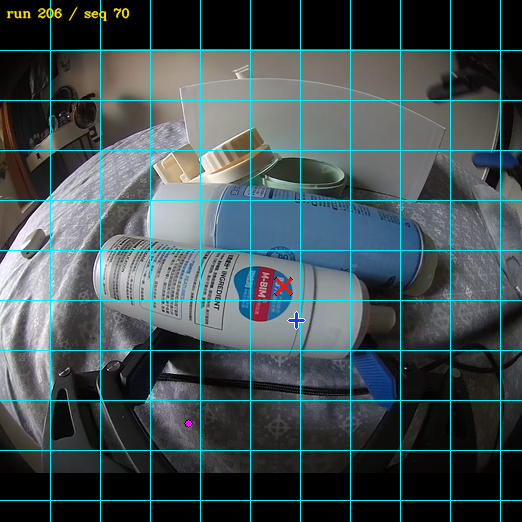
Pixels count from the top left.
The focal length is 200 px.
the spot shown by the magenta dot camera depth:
3.0 inches
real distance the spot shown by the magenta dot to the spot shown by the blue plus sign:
3.1 inches
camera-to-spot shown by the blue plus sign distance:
2.7 inches
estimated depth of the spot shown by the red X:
2.8 inches
